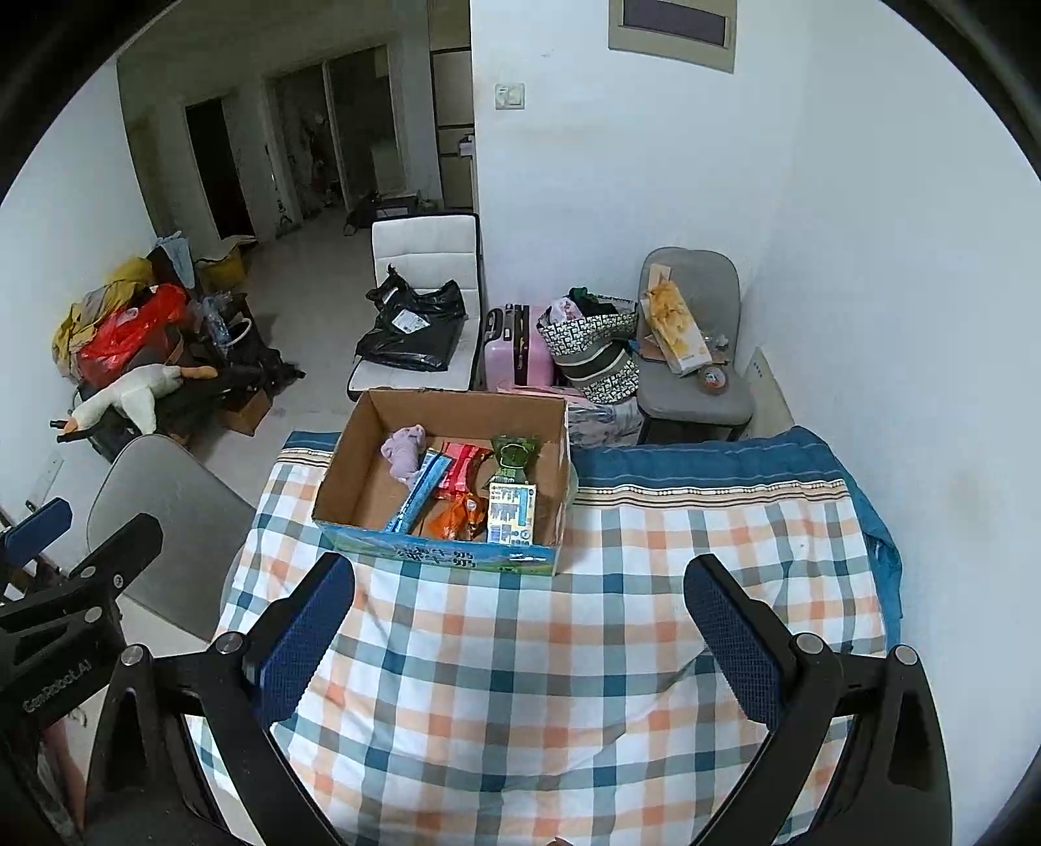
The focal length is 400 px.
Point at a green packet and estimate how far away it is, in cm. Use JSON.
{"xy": [511, 455], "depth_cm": 60.3}
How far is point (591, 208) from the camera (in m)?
1.116
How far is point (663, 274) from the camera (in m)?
1.189
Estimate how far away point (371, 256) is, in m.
2.822
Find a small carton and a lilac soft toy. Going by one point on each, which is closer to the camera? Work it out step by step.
Small carton: pixel (514, 515), depth ≈ 52.2 cm
Lilac soft toy: pixel (405, 452), depth ≈ 61.8 cm
Compare the depths: 52.2 < 61.8
Answer: small carton
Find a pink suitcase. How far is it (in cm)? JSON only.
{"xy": [514, 345], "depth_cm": 124.5}
